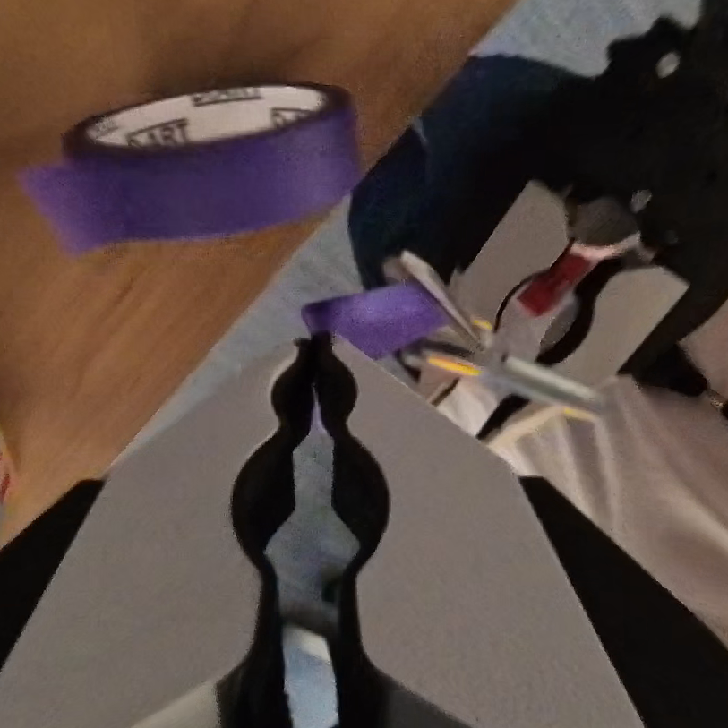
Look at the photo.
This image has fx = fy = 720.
range to the scissors near (486,359): 267 mm
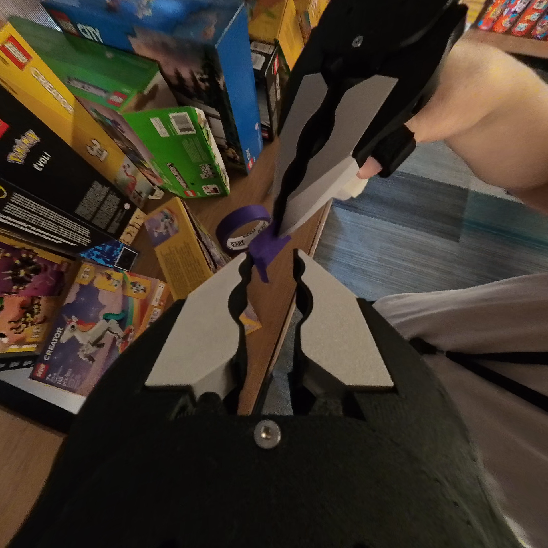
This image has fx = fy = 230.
range to the green box near (183,154): 359 mm
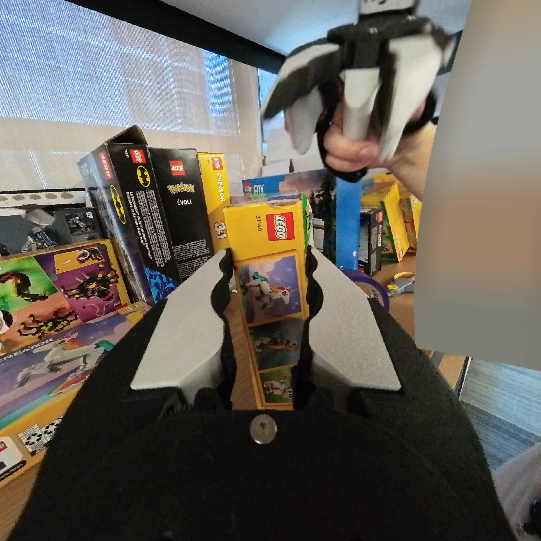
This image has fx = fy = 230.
range to the narrow yellow toy box near (270,281): 139 mm
